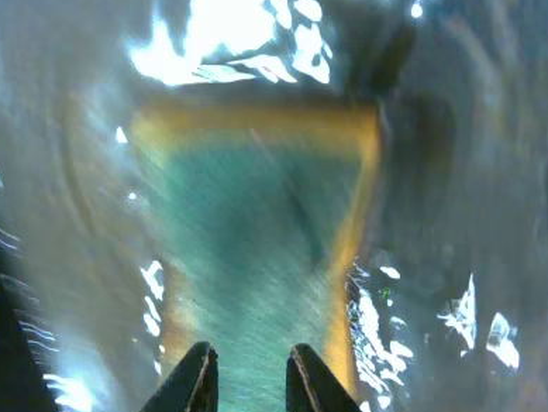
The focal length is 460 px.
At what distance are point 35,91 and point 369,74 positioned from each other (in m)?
0.09

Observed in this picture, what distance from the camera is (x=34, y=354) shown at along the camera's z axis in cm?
15.3

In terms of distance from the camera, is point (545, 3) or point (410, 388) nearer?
point (545, 3)

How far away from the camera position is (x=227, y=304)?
14.3 centimetres

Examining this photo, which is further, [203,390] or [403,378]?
[403,378]

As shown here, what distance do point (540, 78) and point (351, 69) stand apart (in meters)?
0.04

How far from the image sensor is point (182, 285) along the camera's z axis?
14.2cm

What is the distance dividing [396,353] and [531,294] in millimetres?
42

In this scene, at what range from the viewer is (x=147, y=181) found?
0.432 ft

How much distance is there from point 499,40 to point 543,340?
86mm

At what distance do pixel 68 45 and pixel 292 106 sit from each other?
63 millimetres

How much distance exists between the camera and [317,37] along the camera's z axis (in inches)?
4.52

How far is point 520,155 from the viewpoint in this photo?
4.74 inches

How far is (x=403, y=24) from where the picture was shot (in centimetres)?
11.2

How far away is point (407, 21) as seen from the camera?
0.367 ft

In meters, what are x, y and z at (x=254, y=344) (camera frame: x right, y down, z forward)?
(-0.006, 0.044, 0.146)

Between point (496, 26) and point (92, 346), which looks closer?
point (496, 26)

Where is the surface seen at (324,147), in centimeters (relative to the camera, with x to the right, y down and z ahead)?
(1.3, -1.6, 12.4)

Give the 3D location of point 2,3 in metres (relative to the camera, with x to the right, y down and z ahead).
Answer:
(-0.073, -0.055, 0.118)

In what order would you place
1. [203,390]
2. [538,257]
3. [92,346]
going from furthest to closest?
[92,346] → [538,257] → [203,390]

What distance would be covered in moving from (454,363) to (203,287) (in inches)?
3.18

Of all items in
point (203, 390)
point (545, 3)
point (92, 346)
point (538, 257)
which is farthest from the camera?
point (92, 346)

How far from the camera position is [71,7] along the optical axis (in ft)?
0.38
